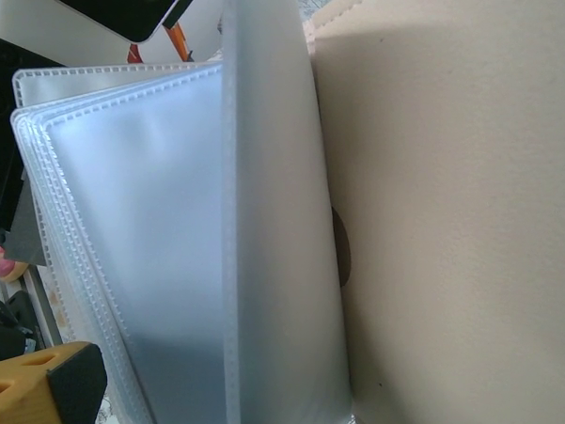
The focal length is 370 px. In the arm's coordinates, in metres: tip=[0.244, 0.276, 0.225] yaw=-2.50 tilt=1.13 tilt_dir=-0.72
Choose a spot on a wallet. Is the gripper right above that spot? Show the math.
Wallet: pixel (180, 182)
Going straight down, the gripper lands at: (273, 359)
Error right in the picture ~ -0.008 m
Error up in the picture ~ 0.032 m
Picture right, in the arm's axes = (cos(yaw), sin(yaw)) = (cos(-2.50), sin(-2.50)) = (-0.801, -0.598)
Picture up, in the arm's axes = (-sin(yaw), cos(yaw)) = (0.598, -0.801)
Move = error right * picture right + error up * picture up = -0.008 * (-0.801, -0.598) + 0.032 * (0.598, -0.801) = (0.026, -0.021) m
Goal = tip + move = (0.244, 0.276) + (0.026, -0.021) = (0.270, 0.255) m
Length of the move = sqrt(0.026**2 + (-0.021)**2) = 0.033 m
Lined up (within 0.02 m)? 0.033 >= 0.02, so no
